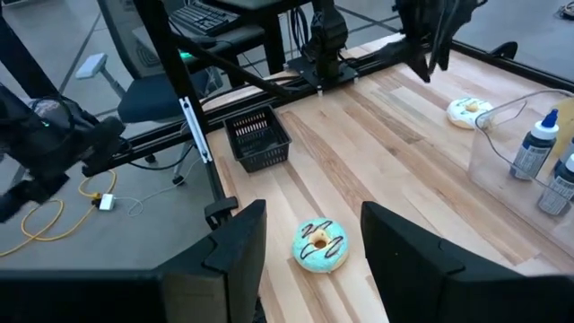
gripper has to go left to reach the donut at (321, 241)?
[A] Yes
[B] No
[B]

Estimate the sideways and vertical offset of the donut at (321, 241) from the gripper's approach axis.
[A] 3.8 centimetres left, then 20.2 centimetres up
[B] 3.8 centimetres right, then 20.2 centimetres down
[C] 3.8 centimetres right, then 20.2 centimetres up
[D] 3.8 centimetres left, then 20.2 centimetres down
[B]

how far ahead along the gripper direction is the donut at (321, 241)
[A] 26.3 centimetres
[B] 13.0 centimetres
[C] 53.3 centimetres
[A]

